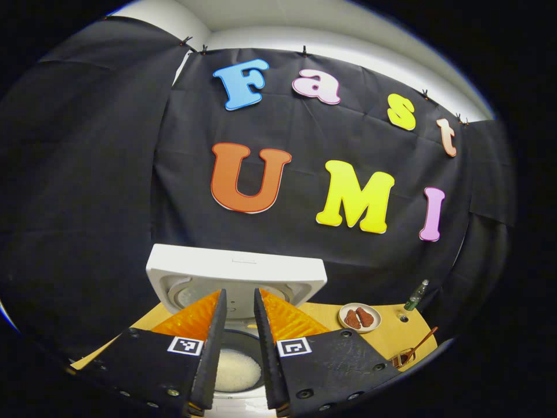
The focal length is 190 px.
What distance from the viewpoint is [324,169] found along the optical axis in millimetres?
725

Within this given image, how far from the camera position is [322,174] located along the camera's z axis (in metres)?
0.73

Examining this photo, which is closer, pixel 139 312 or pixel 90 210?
pixel 90 210

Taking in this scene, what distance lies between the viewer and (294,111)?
686mm

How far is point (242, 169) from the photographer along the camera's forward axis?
2.311ft

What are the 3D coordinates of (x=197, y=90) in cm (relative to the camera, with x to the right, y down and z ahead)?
(-34.3, -63.0, 63.2)

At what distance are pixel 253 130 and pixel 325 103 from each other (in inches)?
13.92

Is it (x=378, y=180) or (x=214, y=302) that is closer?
(x=214, y=302)

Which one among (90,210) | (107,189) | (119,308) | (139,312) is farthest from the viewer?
(139,312)

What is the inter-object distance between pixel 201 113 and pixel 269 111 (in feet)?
0.98

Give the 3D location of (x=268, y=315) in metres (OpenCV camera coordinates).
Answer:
(-0.004, 0.078, 0.102)

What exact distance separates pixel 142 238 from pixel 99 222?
0.735ft

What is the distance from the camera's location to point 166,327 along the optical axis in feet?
0.23

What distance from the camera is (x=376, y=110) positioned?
665 millimetres

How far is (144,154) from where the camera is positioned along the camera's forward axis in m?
0.57

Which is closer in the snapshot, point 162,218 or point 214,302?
point 214,302

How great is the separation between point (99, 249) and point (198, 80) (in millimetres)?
955

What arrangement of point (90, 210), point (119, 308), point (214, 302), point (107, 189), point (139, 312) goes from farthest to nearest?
point (139, 312)
point (119, 308)
point (107, 189)
point (90, 210)
point (214, 302)

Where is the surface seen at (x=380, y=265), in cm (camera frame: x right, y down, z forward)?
(49.2, 28.8, 74.0)

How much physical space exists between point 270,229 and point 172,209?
1.405 ft

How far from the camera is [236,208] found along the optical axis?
71.9 centimetres

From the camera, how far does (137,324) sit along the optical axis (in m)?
0.31

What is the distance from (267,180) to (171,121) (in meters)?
0.53
